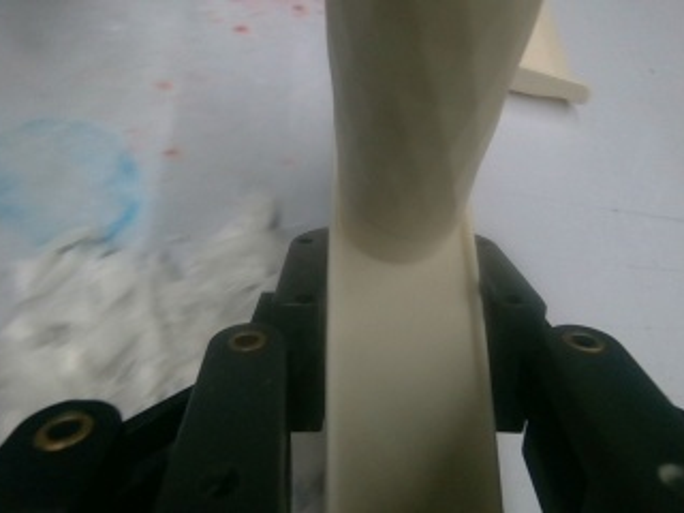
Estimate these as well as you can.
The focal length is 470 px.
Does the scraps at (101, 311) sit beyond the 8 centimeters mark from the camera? yes
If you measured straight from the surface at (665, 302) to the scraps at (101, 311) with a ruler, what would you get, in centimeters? About 23.5 centimeters.
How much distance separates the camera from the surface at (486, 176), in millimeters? It's 207 millimeters away.
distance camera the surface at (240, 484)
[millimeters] The depth is 49 millimeters.
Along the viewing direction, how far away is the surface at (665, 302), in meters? Estimated at 0.213 meters.
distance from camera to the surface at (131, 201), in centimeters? It's roughly 15.3 centimeters from the lens.
